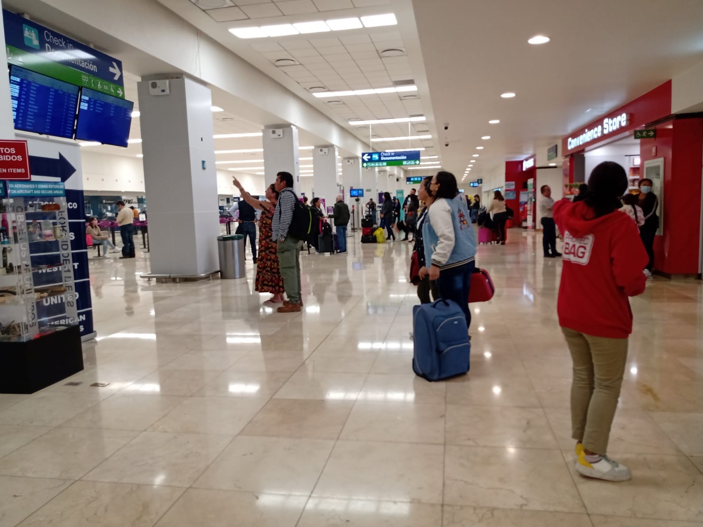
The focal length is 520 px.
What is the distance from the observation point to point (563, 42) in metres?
6.50

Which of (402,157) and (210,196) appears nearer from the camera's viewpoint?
(210,196)

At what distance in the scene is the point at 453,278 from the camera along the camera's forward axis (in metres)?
4.02

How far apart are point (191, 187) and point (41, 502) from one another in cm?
687

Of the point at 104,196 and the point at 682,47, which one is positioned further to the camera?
the point at 104,196

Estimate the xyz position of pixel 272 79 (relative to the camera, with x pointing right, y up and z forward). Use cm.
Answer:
(-186, 429, 1208)

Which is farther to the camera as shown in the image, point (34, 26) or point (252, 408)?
point (34, 26)

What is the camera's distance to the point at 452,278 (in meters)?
4.02

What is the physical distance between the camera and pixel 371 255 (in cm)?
1335

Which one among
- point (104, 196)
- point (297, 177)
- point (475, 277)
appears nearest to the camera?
point (475, 277)

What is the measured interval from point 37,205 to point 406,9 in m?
5.86

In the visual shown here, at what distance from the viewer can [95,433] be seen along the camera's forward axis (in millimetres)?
3098

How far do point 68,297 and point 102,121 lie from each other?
347 centimetres

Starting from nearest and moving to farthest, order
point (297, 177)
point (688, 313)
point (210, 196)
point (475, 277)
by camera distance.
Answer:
point (475, 277)
point (688, 313)
point (210, 196)
point (297, 177)

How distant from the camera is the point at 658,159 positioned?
28.6 ft

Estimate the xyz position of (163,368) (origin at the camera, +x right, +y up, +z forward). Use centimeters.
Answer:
(-158, -88, 433)

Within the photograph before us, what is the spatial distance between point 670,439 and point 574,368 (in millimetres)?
776

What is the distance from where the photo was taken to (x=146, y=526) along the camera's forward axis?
2160 mm

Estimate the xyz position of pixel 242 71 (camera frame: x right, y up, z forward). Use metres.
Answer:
(-2.22, 3.90, 10.51)

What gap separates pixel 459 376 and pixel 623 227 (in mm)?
1975

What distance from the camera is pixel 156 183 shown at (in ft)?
29.0

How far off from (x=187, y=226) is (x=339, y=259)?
4.60 metres

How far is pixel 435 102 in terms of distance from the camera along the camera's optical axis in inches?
415
